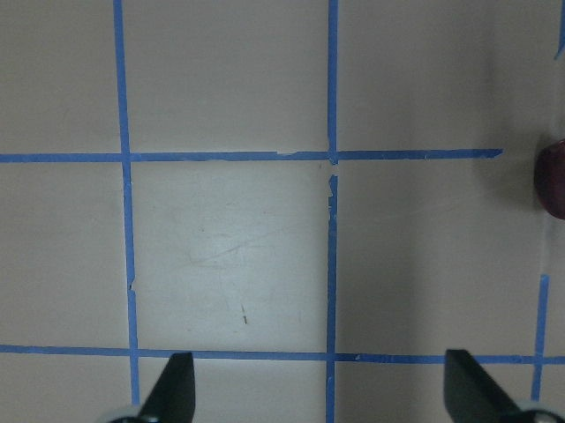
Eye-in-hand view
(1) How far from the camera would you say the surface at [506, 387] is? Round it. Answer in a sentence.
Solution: From where the picture was taken, the surface at [506, 387] is about 48 centimetres away.
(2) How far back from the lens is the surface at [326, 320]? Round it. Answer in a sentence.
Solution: Looking through the camera, the surface at [326, 320] is about 48 centimetres away.
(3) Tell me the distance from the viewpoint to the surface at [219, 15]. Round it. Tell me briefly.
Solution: The camera depth at the surface at [219, 15] is 45 centimetres.
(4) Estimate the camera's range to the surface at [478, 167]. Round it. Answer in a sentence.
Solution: The estimated depth of the surface at [478, 167] from the camera is 45 centimetres.
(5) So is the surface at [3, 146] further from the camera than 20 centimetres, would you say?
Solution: yep
